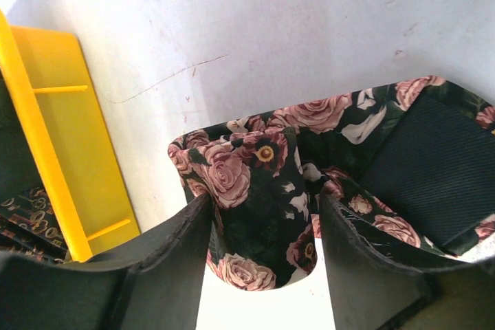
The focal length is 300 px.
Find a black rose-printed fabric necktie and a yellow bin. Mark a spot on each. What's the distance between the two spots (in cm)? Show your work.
Black rose-printed fabric necktie: pixel (404, 147), depth ≈ 12.4 cm
Yellow bin: pixel (38, 54), depth ≈ 22.7 cm
Gap across the image ≈ 25.0 cm
Depth gap = 22.7 - 12.4 = 10.3 cm
Straight-line distance = √(gap across the image² + depth gap²) = √(25.0² + 10.3²) = 27.0 cm
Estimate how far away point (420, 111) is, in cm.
11.6
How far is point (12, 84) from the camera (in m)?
0.208
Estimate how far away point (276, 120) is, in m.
0.158
